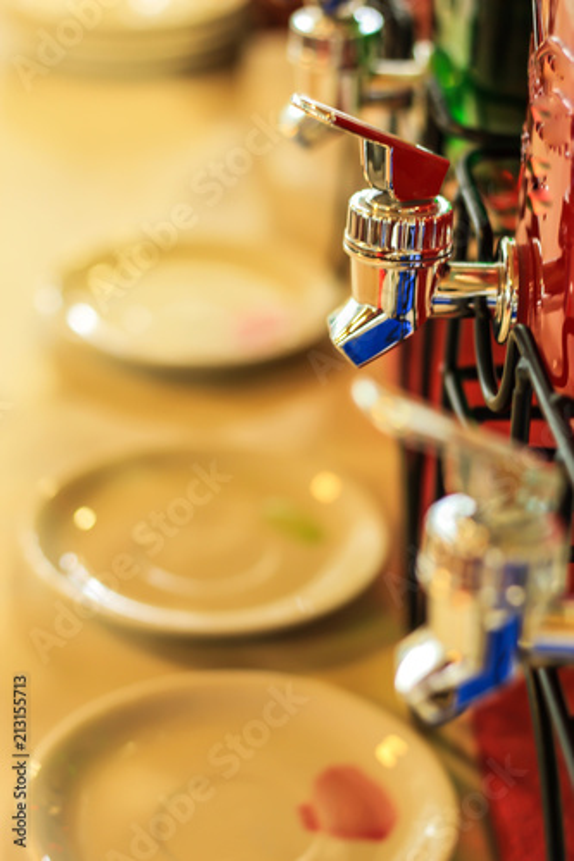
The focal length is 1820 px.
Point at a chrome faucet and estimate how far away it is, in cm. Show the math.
Location: (478, 562)
Opposite edges: (467, 431), (492, 689)
Apparent size = √((492 − 467)² + (689 − 431)²) = 259 px
Real size ≈ 6.2 cm
Depth = focal length × real size / apparent size = 1820 × 6.2 / 259 = 43.6 cm
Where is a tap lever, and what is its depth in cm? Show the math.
Location: (397, 155)
Opposite edges: (293, 95), (438, 190)
Apparent size = √((438 − 293)² + (190 − 95)²) = 173 px
Real size ≈ 4.8 cm
Depth = focal length × real size / apparent size = 1820 × 4.8 / 173 = 50.5 cm
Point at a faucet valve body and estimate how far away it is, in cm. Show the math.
Location: (407, 248)
Opposite edges: (338, 111), (428, 317)
Apparent size = √((428 − 338)² + (317 − 111)²) = 225 px
Real size ≈ 6.4 cm
Depth = focal length × real size / apparent size = 1820 × 6.4 / 225 = 51.8 cm
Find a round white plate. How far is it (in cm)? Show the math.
Location: (209, 539)
Opposite edges: (26, 539), (385, 543)
Apparent size = √((385 − 26)² + (543 − 539)²) = 359 px
Real size ≈ 14.4 cm
Depth = focal length × real size / apparent size = 1820 × 14.4 / 359 = 73.0 cm
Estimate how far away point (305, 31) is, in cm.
72.6
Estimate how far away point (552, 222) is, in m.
0.526
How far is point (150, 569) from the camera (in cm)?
70.8
